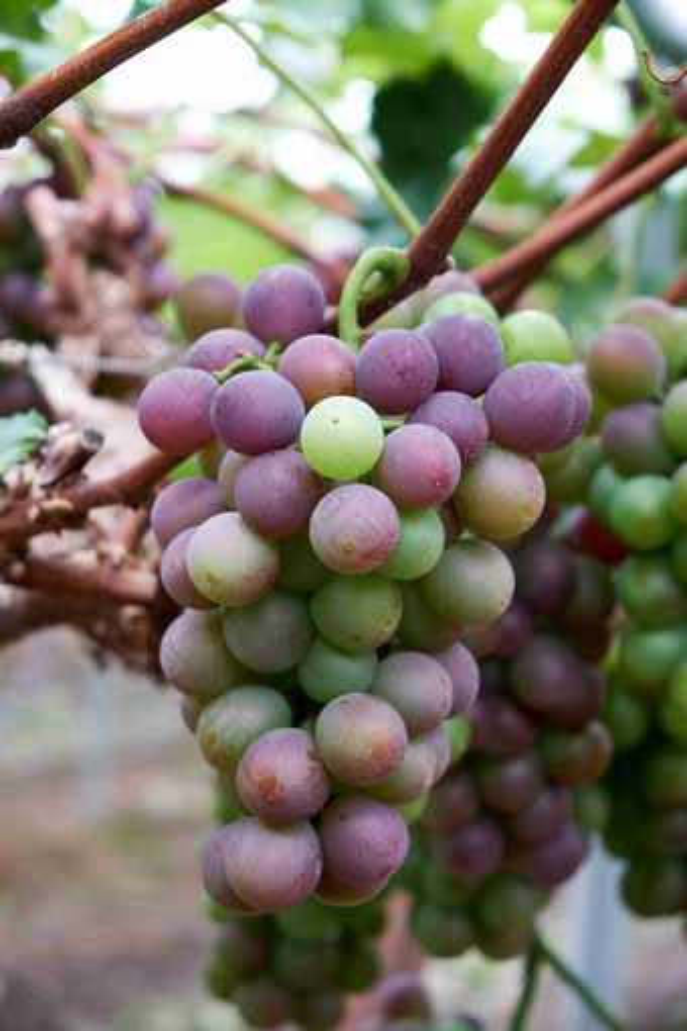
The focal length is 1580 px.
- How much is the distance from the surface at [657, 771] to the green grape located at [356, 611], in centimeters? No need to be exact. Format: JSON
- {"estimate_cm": 21}
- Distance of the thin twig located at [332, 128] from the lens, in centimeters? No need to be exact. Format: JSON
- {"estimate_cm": 47}
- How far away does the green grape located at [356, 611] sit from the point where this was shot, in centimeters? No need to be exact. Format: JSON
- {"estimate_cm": 37}
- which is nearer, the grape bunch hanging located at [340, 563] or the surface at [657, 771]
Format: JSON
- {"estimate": "grape bunch hanging located at [340, 563]"}
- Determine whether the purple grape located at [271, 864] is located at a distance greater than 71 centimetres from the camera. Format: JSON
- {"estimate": false}
